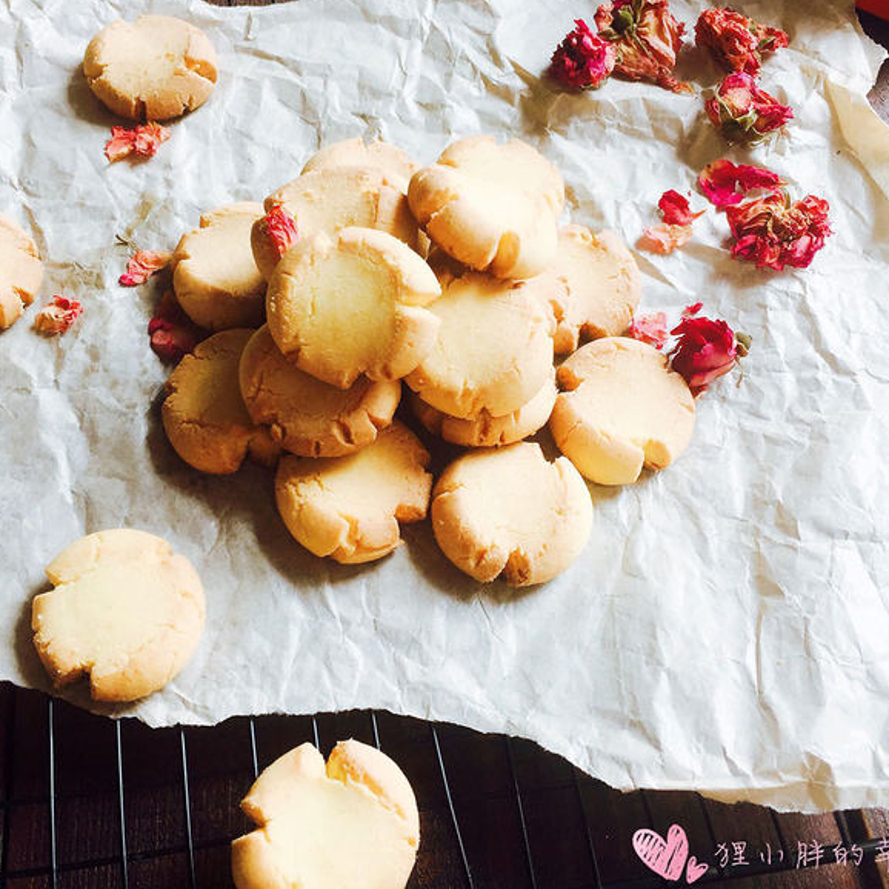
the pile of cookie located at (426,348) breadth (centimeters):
14
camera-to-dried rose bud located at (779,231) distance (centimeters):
45
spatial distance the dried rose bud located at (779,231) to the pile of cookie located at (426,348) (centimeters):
13
